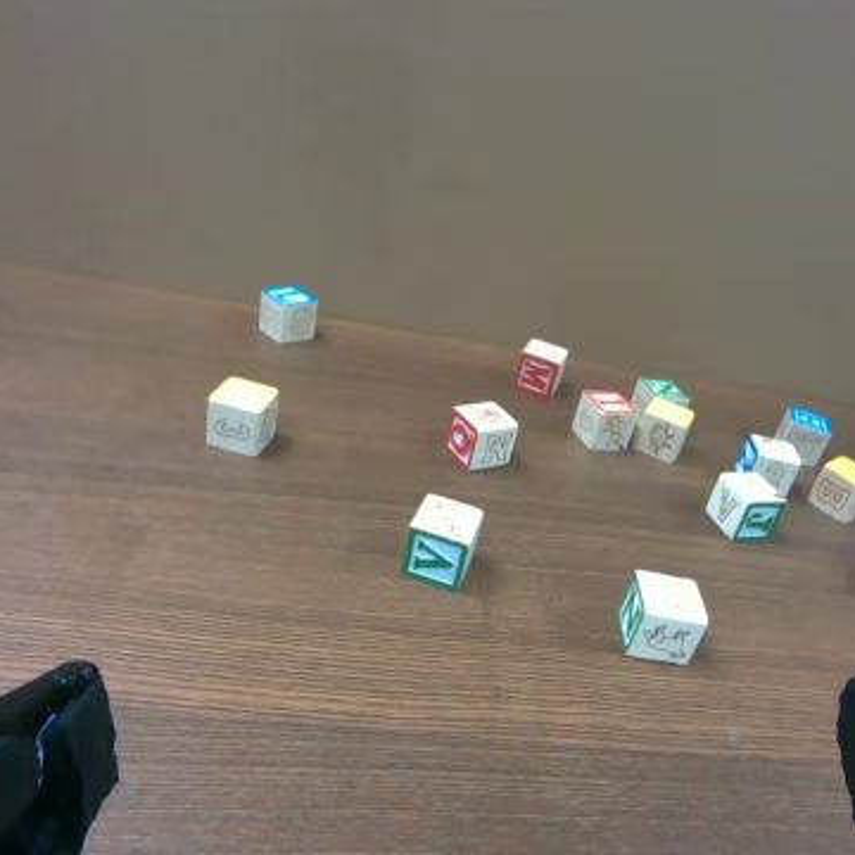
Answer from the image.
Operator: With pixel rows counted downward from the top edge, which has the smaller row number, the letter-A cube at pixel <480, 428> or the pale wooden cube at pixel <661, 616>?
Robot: the letter-A cube
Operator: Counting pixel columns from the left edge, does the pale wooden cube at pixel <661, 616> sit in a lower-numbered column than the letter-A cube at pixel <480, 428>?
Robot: no
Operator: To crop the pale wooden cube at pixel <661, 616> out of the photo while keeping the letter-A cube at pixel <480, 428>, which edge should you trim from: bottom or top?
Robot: bottom
